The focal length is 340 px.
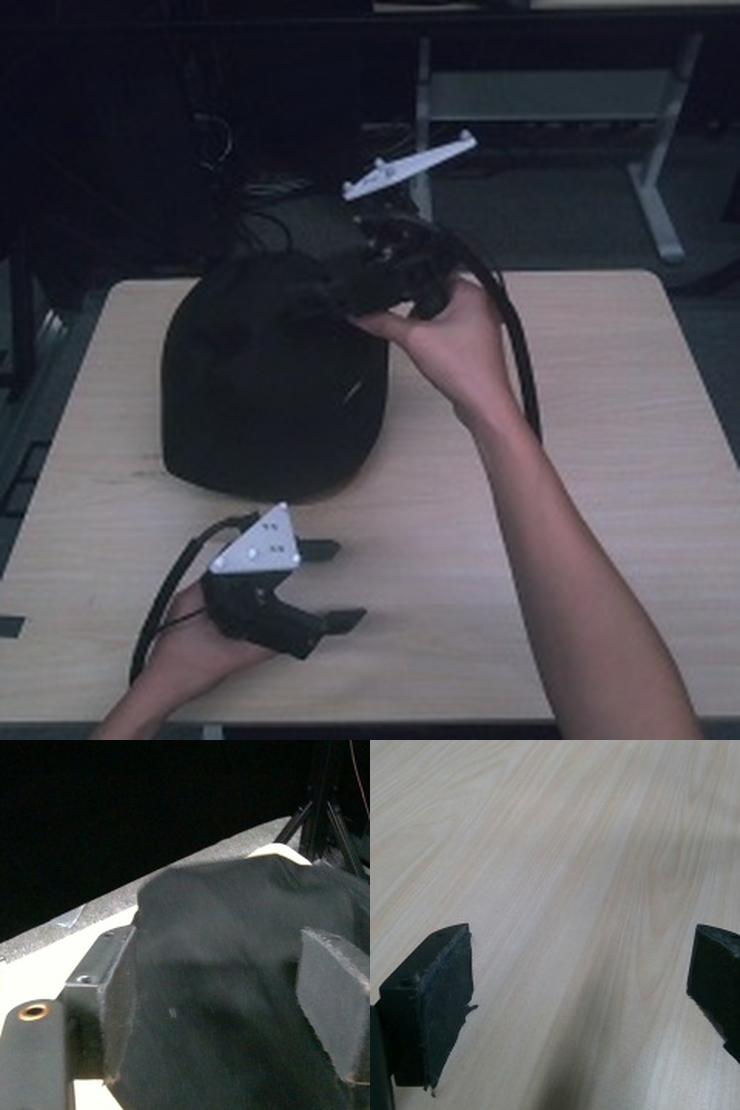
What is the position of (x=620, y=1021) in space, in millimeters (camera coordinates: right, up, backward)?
(32, -47, -163)

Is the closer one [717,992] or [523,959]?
[717,992]

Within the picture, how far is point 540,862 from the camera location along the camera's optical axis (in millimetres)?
227

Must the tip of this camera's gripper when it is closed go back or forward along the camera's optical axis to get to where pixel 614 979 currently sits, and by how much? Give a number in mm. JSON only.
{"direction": "forward", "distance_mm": 63}

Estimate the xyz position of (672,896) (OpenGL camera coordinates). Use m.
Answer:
(0.076, 0.018, -0.217)

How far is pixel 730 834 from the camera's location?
264mm

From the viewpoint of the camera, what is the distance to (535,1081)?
0.143 meters

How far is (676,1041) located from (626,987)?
34mm

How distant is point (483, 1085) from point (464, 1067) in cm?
1.1

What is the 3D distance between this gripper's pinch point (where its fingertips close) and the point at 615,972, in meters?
0.072

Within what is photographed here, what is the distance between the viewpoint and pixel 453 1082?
140 mm

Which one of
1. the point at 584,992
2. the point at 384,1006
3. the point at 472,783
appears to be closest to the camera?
the point at 384,1006

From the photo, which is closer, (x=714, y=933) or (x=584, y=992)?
(x=714, y=933)

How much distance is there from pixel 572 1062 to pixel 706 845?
7.58 inches

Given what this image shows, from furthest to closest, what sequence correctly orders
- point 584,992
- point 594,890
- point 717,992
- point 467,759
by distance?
point 467,759 > point 594,890 > point 584,992 > point 717,992

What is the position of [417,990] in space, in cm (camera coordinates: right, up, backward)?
(-2.8, -1.3, -6.8)

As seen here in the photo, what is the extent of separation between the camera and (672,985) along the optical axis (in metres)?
0.177

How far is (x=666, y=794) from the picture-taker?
0.293 m

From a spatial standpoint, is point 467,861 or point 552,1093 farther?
point 467,861

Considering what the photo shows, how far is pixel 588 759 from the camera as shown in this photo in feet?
1.053

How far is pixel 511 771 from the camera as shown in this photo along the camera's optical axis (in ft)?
0.970

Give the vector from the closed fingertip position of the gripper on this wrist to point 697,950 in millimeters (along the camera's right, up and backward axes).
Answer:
(33, 0, 16)

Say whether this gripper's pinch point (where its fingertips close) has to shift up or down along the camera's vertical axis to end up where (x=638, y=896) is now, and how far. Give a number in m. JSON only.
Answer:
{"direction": "up", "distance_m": 0.026}

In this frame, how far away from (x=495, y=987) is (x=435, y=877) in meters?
0.087

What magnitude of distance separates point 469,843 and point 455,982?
0.166m

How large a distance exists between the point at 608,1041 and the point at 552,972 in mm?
44

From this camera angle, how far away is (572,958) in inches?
7.20
